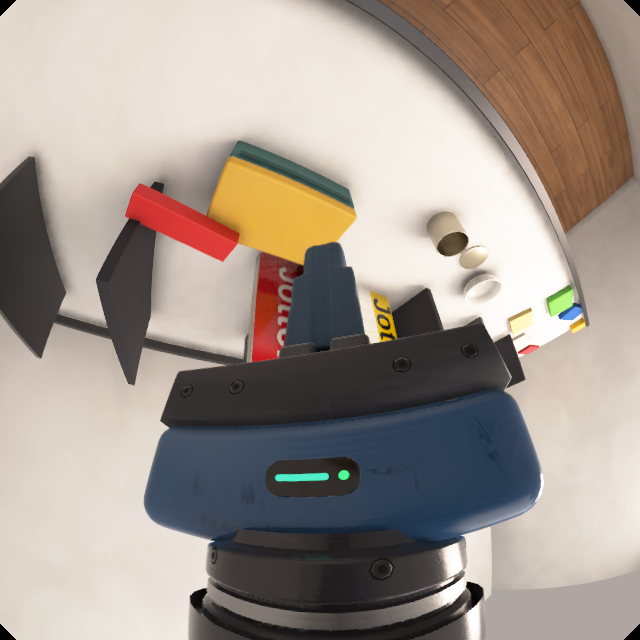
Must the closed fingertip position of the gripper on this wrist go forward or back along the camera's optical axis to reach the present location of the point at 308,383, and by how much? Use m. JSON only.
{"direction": "back", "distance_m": 0.087}

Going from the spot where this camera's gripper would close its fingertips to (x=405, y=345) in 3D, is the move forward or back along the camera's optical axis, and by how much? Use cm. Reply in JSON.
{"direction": "back", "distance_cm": 8.5}

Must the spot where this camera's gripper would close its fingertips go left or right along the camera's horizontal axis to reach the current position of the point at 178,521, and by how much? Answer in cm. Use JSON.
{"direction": "left", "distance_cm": 3.7}

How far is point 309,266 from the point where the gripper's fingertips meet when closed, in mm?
27

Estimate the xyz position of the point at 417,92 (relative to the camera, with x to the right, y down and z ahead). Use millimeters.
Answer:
(116, -270, 219)

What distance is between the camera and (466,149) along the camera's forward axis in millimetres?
280

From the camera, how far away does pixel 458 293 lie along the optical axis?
585 mm

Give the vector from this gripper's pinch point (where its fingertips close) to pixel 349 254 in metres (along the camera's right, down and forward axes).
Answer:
(0.048, -0.085, 0.313)

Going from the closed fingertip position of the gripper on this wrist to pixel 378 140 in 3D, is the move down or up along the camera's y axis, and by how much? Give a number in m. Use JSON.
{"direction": "up", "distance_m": 0.198}

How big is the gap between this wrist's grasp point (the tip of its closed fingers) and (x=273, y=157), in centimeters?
22.2

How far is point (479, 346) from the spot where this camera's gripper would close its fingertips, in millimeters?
106

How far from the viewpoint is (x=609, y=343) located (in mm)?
1019

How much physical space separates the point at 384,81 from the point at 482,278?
43.8cm

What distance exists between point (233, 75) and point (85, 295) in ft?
1.974

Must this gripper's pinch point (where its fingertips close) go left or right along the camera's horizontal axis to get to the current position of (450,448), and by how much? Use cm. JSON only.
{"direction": "right", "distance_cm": 2.0}

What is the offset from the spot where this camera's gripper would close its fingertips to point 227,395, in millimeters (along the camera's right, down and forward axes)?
(-29, 52, -84)

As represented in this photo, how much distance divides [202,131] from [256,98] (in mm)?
79

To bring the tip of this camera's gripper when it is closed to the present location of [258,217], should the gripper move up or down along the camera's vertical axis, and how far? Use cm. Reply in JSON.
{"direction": "up", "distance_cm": 9.2}

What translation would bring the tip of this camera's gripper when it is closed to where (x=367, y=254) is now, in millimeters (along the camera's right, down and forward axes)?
(81, -87, 315)

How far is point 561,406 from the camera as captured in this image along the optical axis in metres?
1.256
